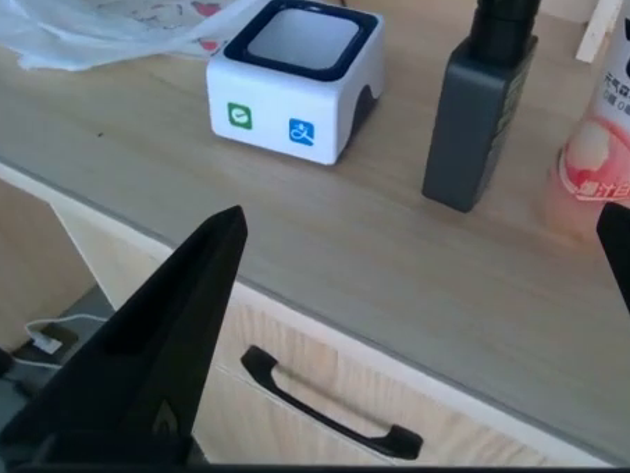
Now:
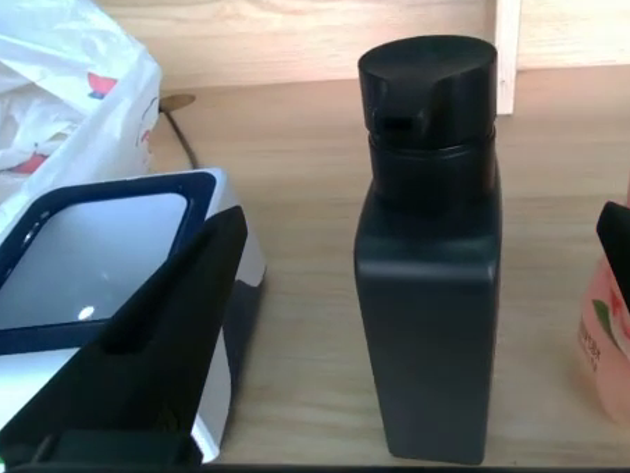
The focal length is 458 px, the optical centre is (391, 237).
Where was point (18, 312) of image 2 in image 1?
[264, 51]
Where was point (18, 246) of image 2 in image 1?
[264, 20]
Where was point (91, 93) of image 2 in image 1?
out of view
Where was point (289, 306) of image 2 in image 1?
[388, 119]
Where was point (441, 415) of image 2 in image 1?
[458, 167]
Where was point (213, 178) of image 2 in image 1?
[377, 20]
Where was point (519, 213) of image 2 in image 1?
[556, 123]
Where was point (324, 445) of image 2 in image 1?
[387, 185]
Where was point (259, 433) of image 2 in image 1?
[355, 168]
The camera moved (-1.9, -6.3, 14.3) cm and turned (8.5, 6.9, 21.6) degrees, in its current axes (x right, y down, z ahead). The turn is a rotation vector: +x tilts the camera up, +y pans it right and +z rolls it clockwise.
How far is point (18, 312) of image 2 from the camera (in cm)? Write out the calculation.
Match in image 1: (264, 51)
Lens distortion: small
With the camera's turn undone = (264, 51) rotated by (-8.5, -6.9, -21.6) degrees = (161, 187)
Disparity in x = 161 - 18 = 143 px
Pixels from centre = 161 - 391 = -230 px
Depth = (focal length · move right - pixels from centre · move ahead) / disparity = (458 · (-1.9) - (-230) · 14.3) / 143 = (-870.2 - (-3289)) / 143 = 2418.8 / 143 = 16.9 cm
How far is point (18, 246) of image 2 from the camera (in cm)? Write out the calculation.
Match in image 1: (264, 20)
Lens distortion: small
With the camera's turn undone = (264, 20) rotated by (-8.5, -6.9, -21.6) degrees = (151, 159)
Disparity in x = 151 - 18 = 133 px
Pixels from centre = 151 - 391 = -240 px
Depth = (focal length · move right - pixels from centre · move ahead) / disparity = (458 · (-1.9) - (-240) · 14.3) / 133 = (-870.2 - (-3432)) / 133 = 2561.8 / 133 = 19.3 cm
